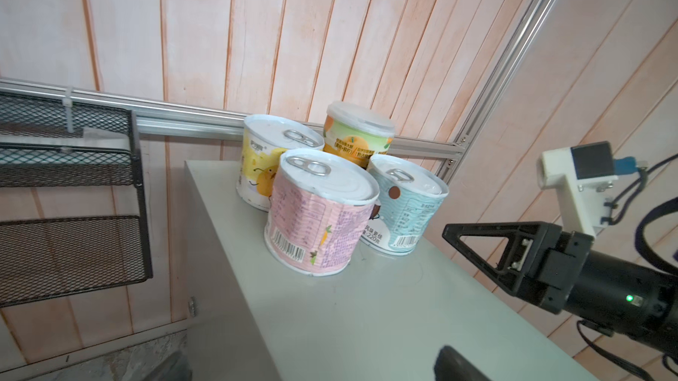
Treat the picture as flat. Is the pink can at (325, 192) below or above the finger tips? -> Above
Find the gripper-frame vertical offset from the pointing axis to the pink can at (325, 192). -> 3.2 cm up
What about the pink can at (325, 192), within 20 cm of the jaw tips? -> Yes
